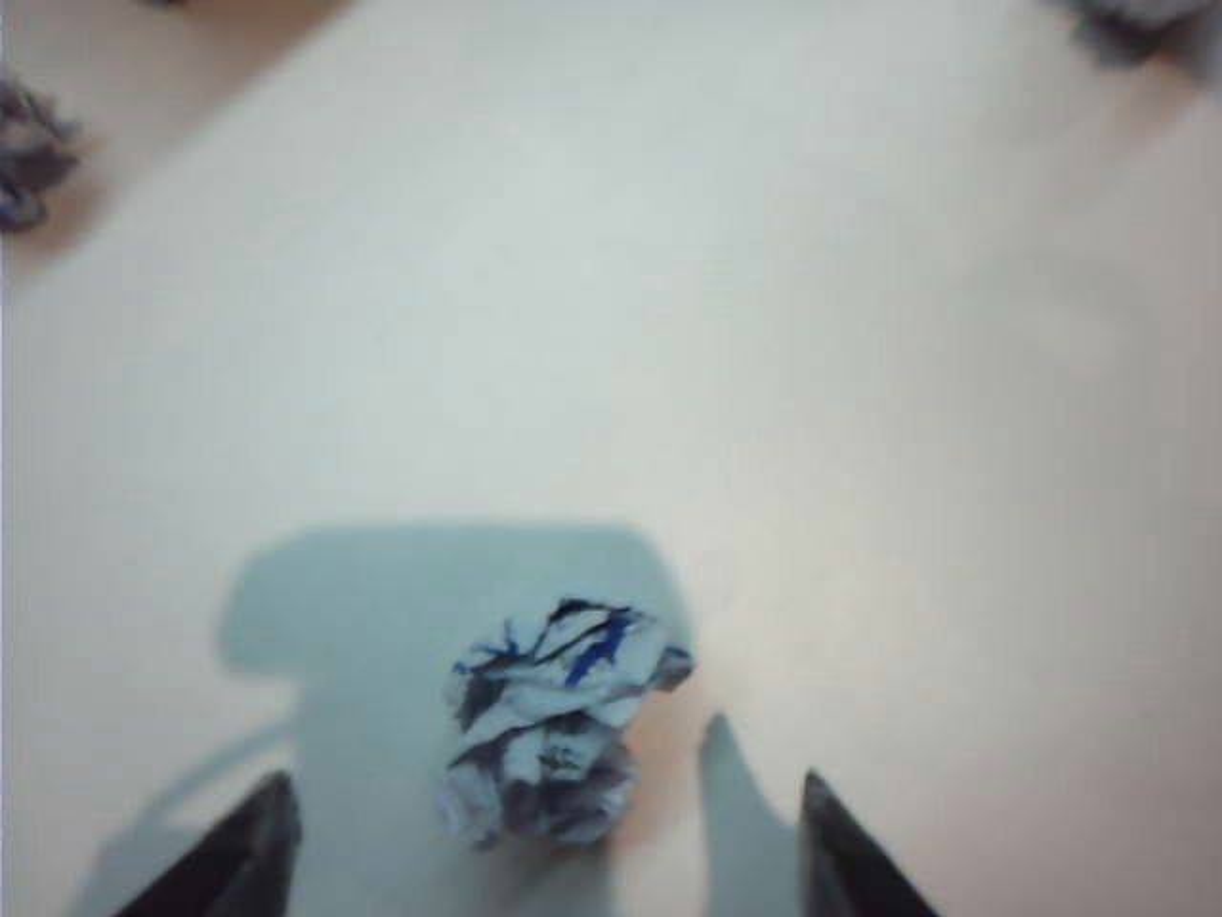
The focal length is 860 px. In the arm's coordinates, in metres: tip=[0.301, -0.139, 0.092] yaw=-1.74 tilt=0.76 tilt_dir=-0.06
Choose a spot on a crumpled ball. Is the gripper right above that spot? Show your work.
Crumpled ball: pixel (556, 723)
Where the gripper would land: (589, 774)
Error right in the image ≈ -0.005 m
Error up in the image ≈ 0.007 m
Image right, in the arm's axes = (cos(yaw), sin(yaw)) = (cos(-1.74), sin(-1.74)) = (-0.168, -0.986)
Image up, in the arm's axes = (-sin(yaw), cos(yaw)) = (0.986, -0.168)
Move = error right * image right + error up * image up = -0.005 * (-0.168, -0.986) + 0.007 * (0.986, -0.168) = (0.008, 0.004) m
Goal = tip + move = (0.301, -0.139) + (0.008, 0.004) = (0.309, -0.135) m
Length of the move = sqrt(0.008^2 + 0.004^2) = 0.009 m
Lined up (within 0.02 m)? 0.009 < 0.02, so yes
